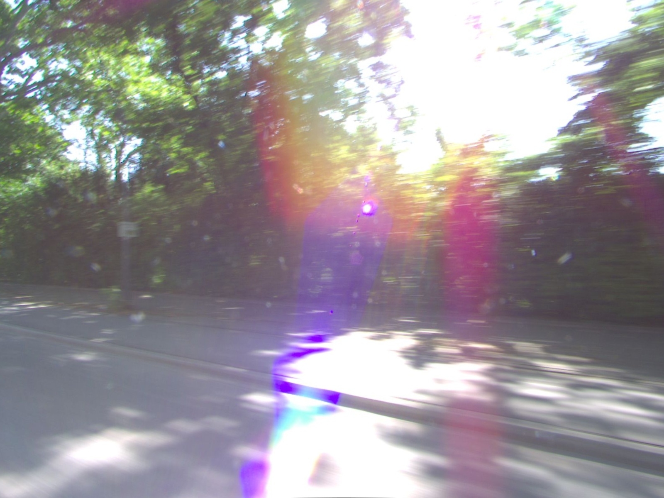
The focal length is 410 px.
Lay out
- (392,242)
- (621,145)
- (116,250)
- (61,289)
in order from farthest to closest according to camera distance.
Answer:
(61,289) > (116,250) > (392,242) > (621,145)

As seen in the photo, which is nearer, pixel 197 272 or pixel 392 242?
pixel 392 242

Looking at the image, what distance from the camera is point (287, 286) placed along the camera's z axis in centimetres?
1267

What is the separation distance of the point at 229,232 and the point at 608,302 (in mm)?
10910

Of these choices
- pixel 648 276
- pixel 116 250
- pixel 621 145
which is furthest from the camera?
pixel 116 250

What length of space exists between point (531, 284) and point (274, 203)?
7.58m

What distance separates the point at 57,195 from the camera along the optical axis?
21.3 m

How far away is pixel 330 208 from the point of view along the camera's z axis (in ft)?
39.8

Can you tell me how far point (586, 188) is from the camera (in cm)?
880

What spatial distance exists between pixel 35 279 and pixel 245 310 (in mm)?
18221

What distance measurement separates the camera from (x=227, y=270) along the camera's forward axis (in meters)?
14.3

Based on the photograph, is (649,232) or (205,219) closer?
(649,232)

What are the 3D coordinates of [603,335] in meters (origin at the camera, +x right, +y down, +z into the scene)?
(5.08, 1.56, 7.46)

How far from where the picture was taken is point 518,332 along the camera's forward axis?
788cm

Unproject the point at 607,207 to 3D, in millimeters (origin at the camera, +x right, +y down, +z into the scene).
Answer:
(5844, -846, 8502)

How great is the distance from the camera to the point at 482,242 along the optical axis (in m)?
9.52

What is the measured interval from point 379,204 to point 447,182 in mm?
2341

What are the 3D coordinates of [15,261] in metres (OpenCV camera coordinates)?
(-18.38, 0.70, 24.13)

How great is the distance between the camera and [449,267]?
9.97 meters

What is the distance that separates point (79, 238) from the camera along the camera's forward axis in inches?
788

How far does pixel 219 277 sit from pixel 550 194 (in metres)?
10.6

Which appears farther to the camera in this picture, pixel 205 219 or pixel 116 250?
pixel 116 250

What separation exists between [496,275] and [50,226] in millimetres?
22708
